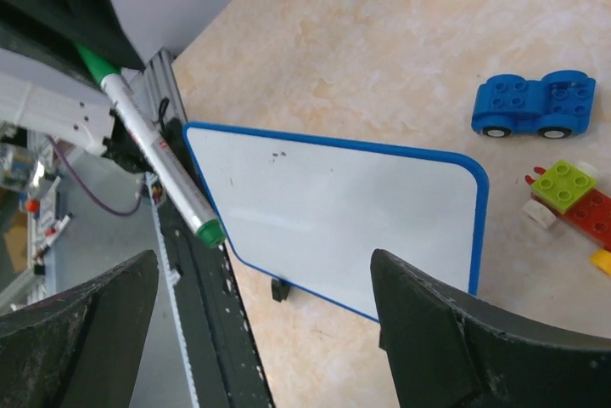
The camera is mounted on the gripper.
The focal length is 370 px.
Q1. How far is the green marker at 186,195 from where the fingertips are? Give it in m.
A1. Around 0.040 meters, I'd say.

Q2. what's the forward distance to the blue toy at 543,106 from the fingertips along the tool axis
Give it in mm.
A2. 208 millimeters more.

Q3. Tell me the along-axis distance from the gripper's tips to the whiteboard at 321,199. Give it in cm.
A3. 13.0 centimeters or so.

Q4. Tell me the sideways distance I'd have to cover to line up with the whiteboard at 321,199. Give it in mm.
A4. Around 44 millimeters right.

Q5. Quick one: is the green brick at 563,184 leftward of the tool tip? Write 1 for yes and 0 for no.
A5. 0

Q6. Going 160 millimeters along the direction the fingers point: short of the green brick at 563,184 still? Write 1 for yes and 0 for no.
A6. 0

